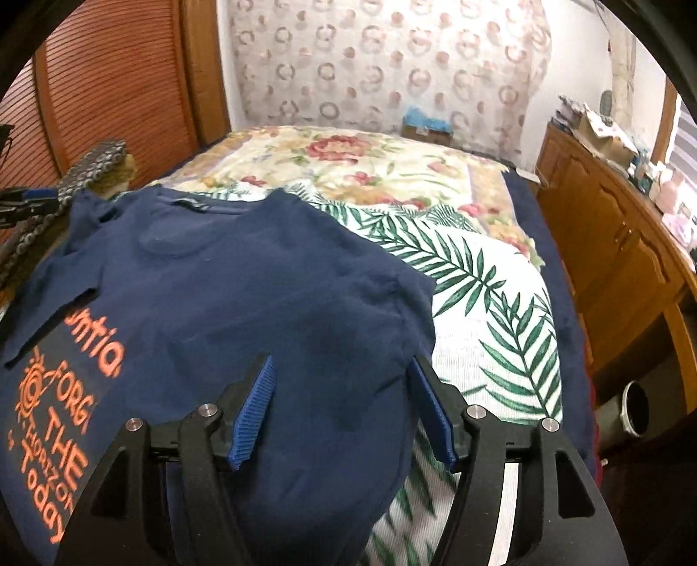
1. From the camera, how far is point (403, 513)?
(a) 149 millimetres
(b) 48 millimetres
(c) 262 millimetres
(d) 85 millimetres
d
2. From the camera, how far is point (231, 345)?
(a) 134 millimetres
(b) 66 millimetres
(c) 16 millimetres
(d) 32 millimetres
a
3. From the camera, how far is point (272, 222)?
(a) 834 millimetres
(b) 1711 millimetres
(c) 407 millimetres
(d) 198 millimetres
d
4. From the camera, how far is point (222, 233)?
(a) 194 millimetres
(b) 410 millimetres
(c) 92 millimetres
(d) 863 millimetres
a
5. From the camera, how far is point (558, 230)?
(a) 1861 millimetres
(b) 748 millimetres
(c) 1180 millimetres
c
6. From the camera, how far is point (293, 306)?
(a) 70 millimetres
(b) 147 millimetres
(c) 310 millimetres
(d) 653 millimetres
b
